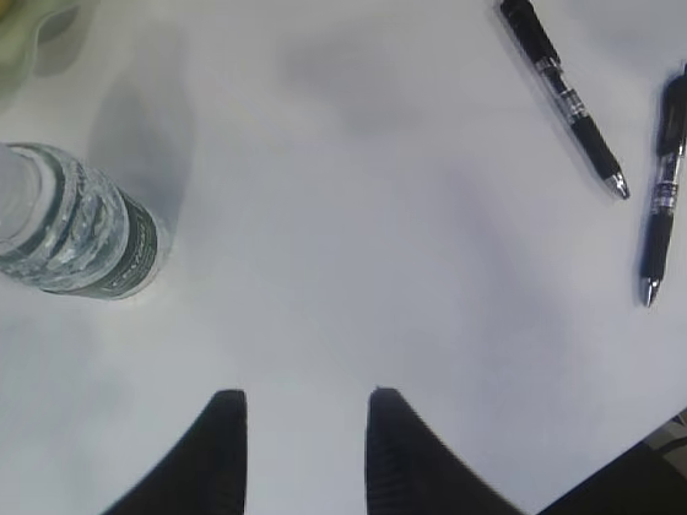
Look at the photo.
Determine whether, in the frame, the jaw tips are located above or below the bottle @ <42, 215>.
Below.
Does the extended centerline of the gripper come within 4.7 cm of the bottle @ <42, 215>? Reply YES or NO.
NO.
